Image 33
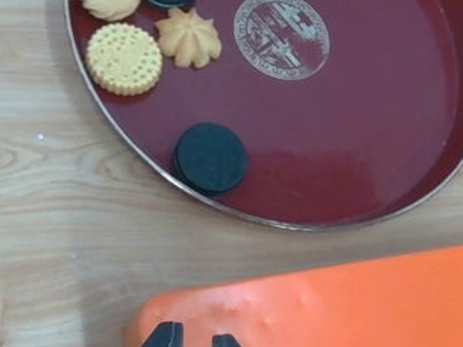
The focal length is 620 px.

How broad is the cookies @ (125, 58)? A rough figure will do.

About 5 cm.

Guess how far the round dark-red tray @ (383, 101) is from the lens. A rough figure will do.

About 44 cm.

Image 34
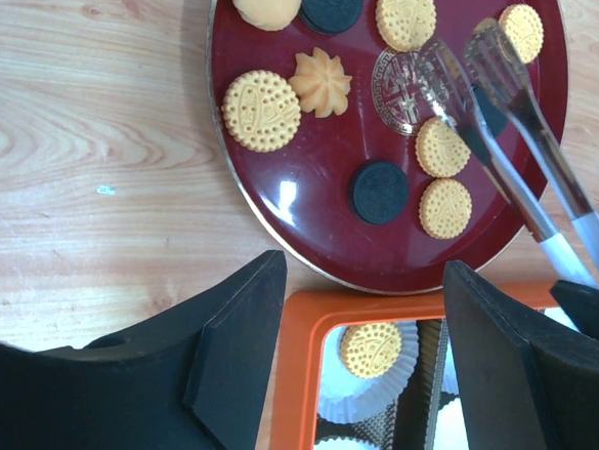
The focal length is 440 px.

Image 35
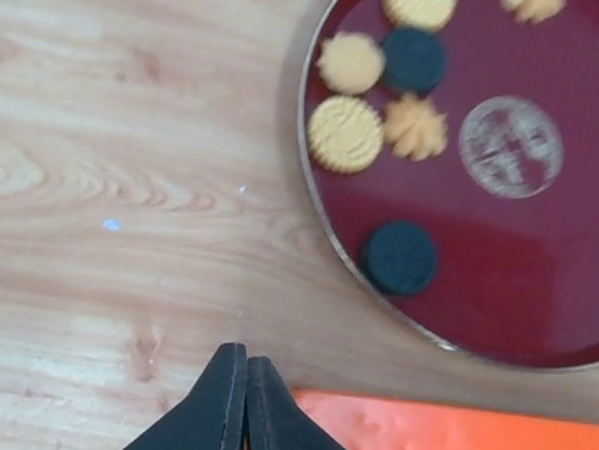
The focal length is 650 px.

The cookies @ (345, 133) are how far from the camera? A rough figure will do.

About 41 cm.

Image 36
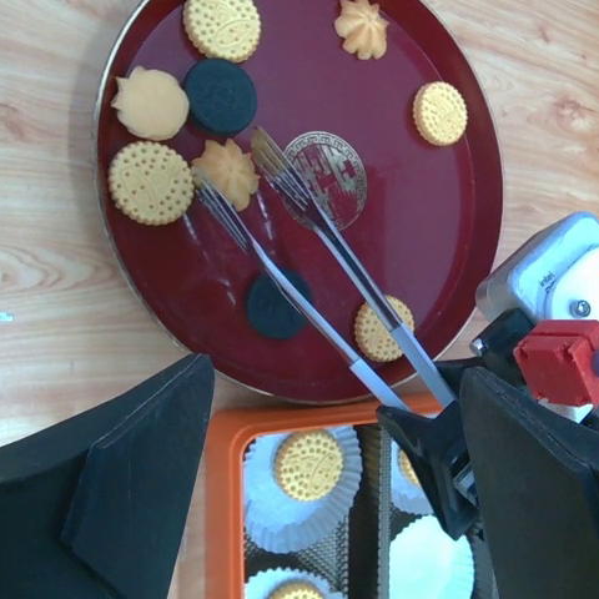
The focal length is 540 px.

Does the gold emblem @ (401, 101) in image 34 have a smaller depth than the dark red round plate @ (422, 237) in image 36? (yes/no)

Yes.

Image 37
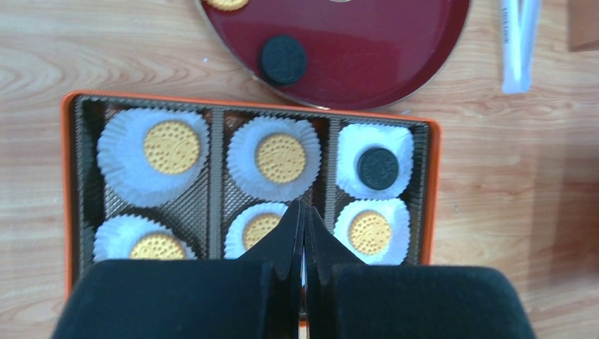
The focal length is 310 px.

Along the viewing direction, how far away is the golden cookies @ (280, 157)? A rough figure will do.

About 29 cm.

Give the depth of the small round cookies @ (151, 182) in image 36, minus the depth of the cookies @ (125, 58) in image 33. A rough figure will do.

-8 cm.

